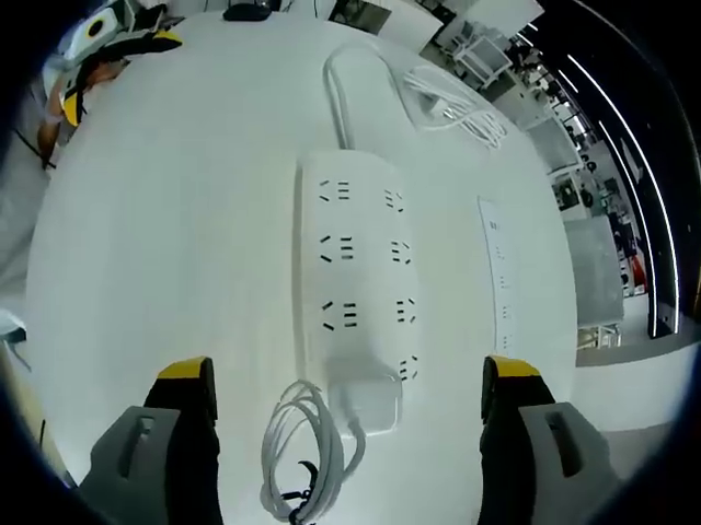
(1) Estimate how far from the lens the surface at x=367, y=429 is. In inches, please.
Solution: 3.3
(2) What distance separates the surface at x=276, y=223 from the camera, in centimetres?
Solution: 17.2
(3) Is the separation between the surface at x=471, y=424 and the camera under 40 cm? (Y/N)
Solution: Y.
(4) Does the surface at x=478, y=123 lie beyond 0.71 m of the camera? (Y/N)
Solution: N.
